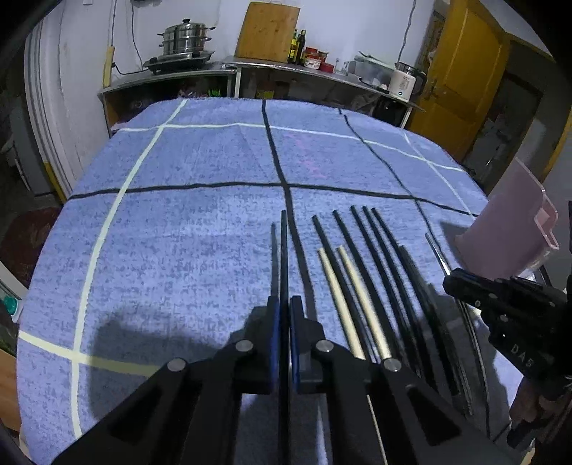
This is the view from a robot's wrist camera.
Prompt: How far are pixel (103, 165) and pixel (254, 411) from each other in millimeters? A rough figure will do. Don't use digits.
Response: Two hundred ninety-two millimetres

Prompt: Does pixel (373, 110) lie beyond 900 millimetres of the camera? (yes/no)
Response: Yes

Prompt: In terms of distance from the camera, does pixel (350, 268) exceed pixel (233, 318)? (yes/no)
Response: Yes

